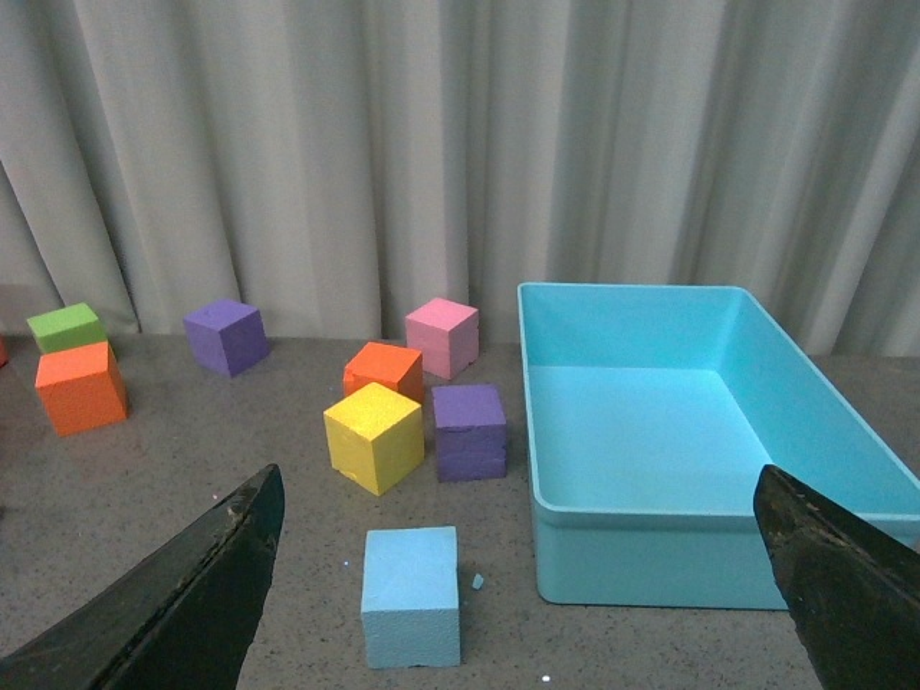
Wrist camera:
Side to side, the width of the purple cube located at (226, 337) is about 0.082 metres.
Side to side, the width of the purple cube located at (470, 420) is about 0.057 metres.
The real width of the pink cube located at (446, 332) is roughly 0.079 metres.
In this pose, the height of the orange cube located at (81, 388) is 0.064 metres.
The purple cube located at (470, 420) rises 0.063 metres from the table.
